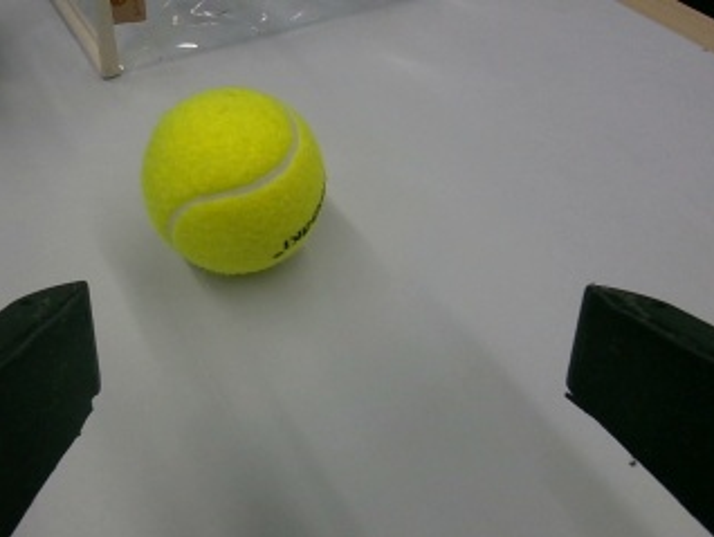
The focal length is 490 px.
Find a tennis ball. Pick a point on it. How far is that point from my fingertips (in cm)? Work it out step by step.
Where the fingertips would meet: at (329, 297), depth ≈ 11.2 cm
Tennis ball: at (234, 169), depth ≈ 15.0 cm
Forward = object depth - fingertip depth = 15.0 - 11.2 = 3.8 cm
Right of the fingertips ≈ -2.6 cm
Down from the fingertips ≈ -3.7 cm
Straight-line distance = √(forward² + right² + down²) = √(3.8² + (-2.6)² + (-3.7)²) = 5.9 cm
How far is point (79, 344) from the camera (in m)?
0.08
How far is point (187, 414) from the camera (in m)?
0.17
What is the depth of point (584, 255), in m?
0.21
